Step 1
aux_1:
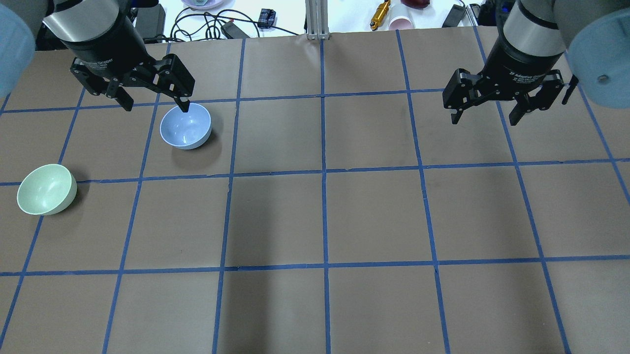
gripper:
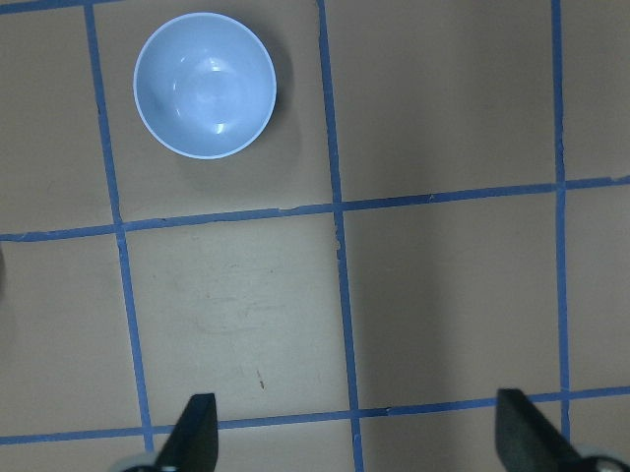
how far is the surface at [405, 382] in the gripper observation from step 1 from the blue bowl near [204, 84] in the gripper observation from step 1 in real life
39.2 centimetres

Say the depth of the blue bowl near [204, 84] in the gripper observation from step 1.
47.2 centimetres

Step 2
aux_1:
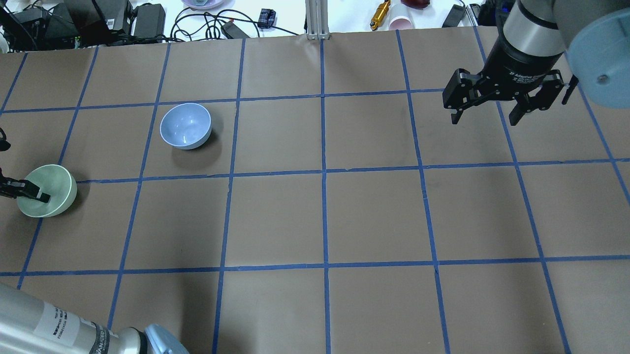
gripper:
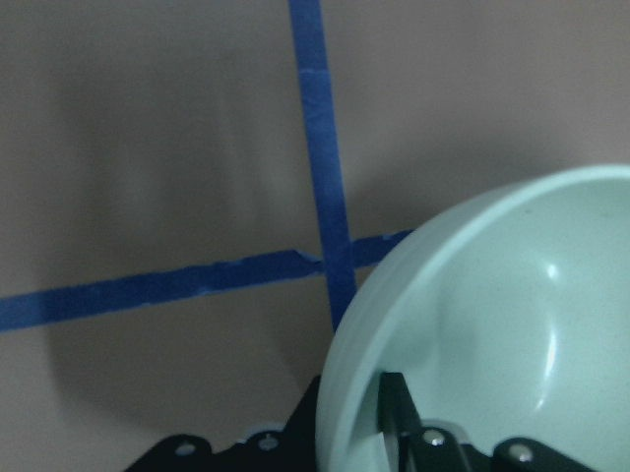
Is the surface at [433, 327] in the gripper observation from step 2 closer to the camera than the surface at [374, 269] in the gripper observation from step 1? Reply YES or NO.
YES

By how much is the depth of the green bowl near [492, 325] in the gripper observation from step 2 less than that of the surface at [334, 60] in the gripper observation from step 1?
32.6 centimetres

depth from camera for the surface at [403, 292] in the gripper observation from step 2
12.9 centimetres

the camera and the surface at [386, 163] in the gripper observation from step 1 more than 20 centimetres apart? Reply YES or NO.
YES

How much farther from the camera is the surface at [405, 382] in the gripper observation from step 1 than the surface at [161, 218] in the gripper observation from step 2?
38.3 centimetres

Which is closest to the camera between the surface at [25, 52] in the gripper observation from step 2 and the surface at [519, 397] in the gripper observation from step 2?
the surface at [25, 52] in the gripper observation from step 2

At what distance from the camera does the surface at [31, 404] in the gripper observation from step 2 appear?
13.5 centimetres

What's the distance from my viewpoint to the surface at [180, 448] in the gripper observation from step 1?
11.3 centimetres

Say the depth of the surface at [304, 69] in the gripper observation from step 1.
48.1 centimetres

